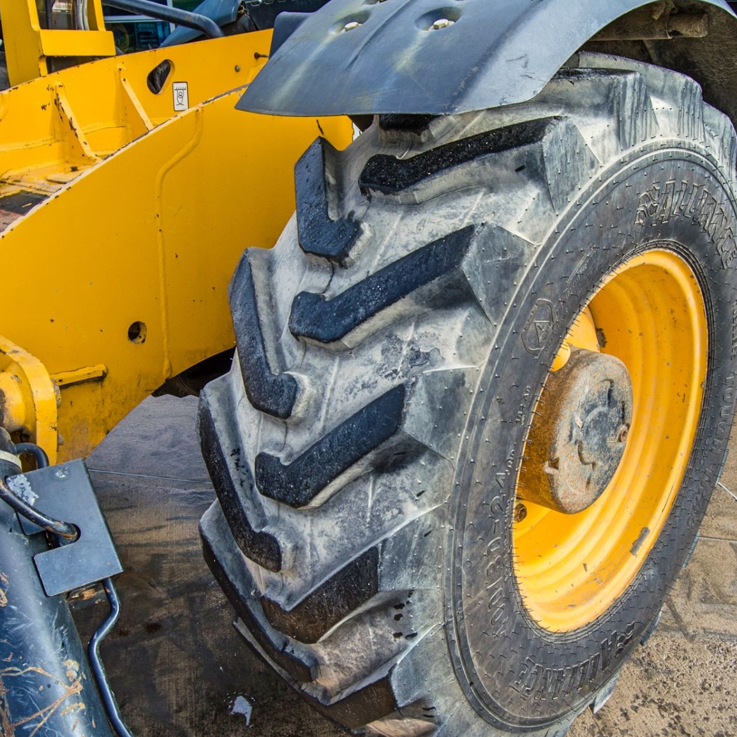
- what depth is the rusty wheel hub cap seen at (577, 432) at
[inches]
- Roughly 72.4 inches from the viewpoint.
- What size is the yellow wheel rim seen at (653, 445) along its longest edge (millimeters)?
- It comes to about 712 millimeters.
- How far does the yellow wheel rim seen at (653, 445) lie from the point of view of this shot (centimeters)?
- I'd say 215.9 centimeters.
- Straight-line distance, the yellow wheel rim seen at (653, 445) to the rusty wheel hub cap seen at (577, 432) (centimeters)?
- Roughly 37.4 centimeters in a straight line.
